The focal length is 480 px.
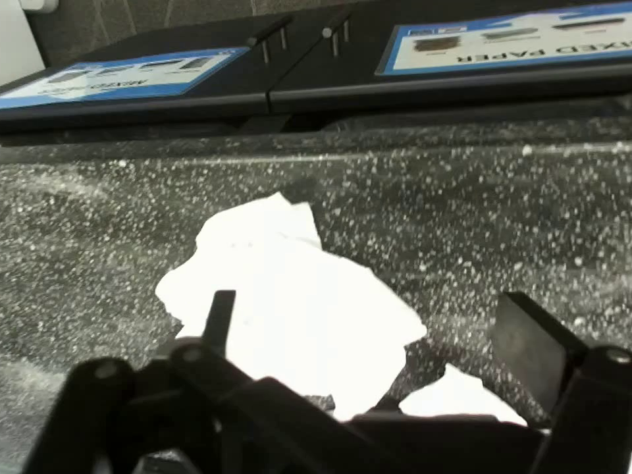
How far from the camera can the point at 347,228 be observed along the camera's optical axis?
0.273 m

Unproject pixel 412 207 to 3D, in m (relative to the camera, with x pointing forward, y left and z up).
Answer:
(0.258, -0.050, 0.016)

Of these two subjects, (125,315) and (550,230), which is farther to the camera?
(125,315)

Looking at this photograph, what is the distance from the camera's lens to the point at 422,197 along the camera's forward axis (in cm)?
25.4

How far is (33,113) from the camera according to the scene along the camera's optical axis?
0.484 m

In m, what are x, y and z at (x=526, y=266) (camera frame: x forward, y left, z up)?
(0.263, -0.109, -0.016)

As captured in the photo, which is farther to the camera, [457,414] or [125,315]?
[125,315]

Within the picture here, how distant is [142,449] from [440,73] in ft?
1.241

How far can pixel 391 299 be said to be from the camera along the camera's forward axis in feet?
0.951

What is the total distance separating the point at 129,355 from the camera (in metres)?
0.382

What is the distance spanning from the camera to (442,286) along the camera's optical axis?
28.1 centimetres

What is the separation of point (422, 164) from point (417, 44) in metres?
0.317

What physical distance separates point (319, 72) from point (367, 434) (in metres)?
0.420

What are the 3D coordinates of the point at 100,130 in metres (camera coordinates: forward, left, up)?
(0.481, 0.222, 0.110)

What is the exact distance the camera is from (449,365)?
0.312 m

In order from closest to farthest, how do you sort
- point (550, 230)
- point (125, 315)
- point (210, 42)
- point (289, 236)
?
point (550, 230), point (289, 236), point (125, 315), point (210, 42)

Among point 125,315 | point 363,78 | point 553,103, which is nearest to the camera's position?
point 125,315

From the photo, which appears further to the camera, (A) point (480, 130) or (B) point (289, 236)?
(B) point (289, 236)

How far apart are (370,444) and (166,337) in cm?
30.9

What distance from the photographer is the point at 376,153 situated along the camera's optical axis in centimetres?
24.7

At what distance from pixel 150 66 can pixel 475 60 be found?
39.3 centimetres

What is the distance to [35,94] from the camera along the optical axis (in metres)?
0.546

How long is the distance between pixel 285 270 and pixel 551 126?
0.512ft
